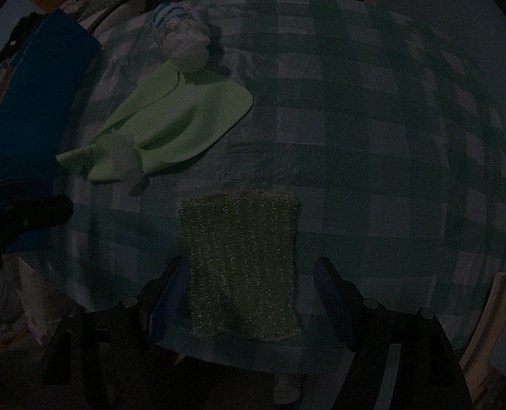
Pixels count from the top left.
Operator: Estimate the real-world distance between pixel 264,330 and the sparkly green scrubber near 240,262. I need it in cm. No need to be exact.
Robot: 5 centimetres
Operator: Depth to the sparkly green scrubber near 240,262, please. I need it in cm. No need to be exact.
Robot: 13 centimetres
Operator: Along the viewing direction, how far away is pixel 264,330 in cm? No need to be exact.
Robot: 13 centimetres
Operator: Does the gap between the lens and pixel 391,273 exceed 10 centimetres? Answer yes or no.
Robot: yes
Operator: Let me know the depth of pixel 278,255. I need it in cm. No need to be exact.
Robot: 13 centimetres
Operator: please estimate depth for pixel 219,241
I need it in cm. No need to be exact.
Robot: 13 centimetres
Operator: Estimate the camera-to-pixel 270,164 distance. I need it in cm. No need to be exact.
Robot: 14 centimetres
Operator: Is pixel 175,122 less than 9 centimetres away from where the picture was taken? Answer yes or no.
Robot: no
